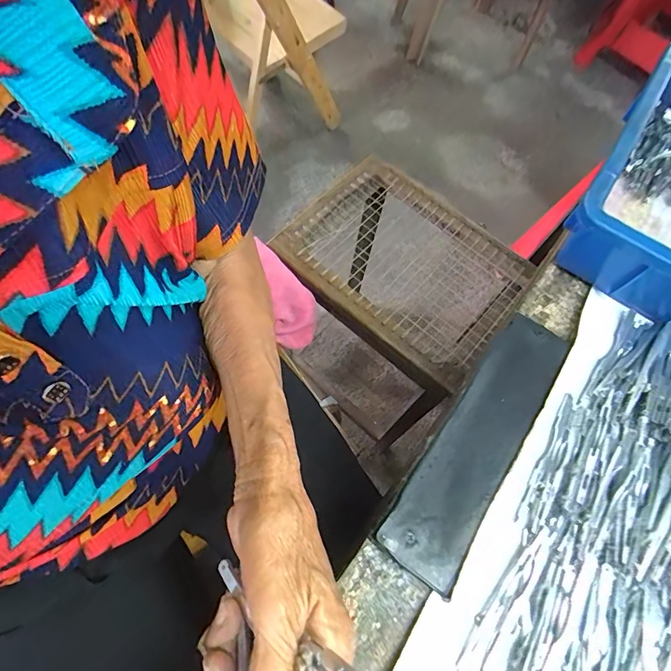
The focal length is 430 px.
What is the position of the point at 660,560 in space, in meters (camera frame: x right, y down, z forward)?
(0.209, 0.145, 0.276)

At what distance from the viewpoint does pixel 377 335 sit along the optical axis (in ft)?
1.81

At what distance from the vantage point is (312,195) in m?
1.34

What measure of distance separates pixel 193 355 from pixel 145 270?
0.08 metres

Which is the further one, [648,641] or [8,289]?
[648,641]

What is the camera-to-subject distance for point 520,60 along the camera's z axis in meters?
1.89

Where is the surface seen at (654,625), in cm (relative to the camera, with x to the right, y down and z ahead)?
(19.8, 18.0, 26.7)

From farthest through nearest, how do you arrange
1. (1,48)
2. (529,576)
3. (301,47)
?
(301,47) → (529,576) → (1,48)

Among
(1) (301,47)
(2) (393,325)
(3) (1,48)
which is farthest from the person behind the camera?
(1) (301,47)

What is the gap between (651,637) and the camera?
10.40 inches

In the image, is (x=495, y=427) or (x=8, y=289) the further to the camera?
(x=495, y=427)

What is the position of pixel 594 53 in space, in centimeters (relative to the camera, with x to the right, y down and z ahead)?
(121.8, -132.6, 201.9)

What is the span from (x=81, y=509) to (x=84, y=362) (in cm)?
10.6

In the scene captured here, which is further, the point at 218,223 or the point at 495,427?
the point at 495,427

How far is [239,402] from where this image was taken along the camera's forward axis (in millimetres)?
259

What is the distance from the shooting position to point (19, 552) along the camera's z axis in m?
0.24

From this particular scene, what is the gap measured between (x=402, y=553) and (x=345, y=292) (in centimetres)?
35.5

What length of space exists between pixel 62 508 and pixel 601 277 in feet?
1.47

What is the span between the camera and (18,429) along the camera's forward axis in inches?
8.06

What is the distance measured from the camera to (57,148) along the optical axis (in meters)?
0.13

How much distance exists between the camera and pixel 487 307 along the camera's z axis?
1.905ft

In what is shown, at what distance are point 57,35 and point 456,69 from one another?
2065 mm

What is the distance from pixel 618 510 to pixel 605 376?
10.0 centimetres
